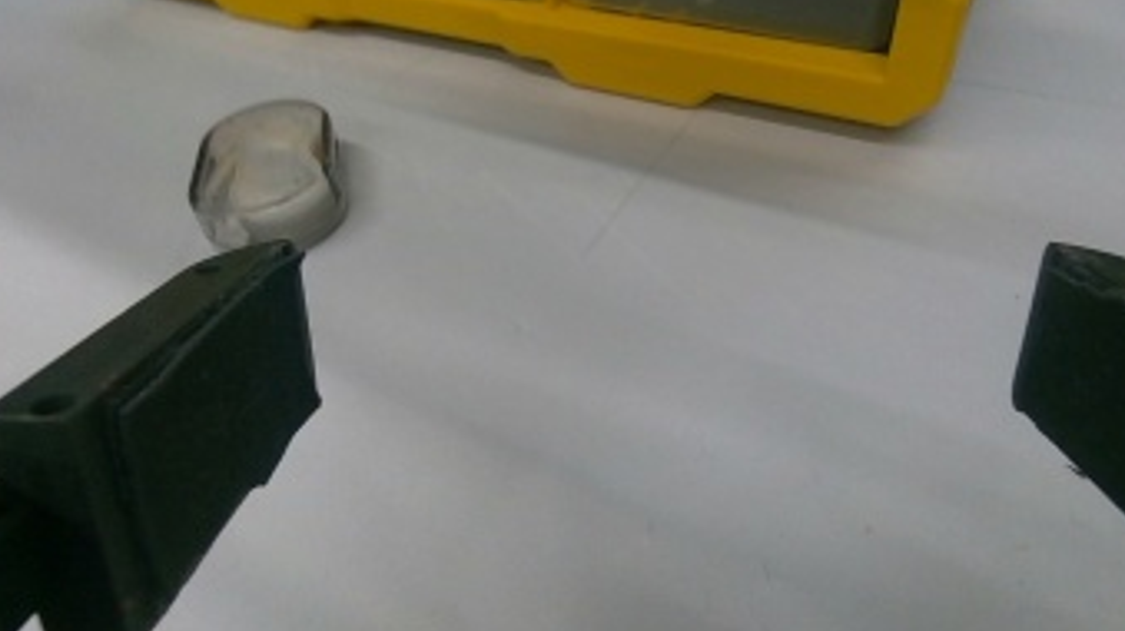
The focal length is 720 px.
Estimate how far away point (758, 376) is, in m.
0.163
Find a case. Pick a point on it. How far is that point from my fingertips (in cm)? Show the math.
Where the fingertips would meet: at (659, 287), depth: about 11.2 cm
Case: at (267, 171), depth: about 20.9 cm
Forward = object depth - fingertip depth = 20.9 - 11.2 = 9.7 cm
Right of the fingertips: about -10.6 cm
Down from the fingertips: about -2.8 cm
Straight-line distance = sqrt(forward^2 + right^2 + down^2) = sqrt(9.7^2 + (-10.6)^2 + (-2.8)^2) = 14.6 cm
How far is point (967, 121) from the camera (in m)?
0.236
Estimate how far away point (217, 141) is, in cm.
22.5
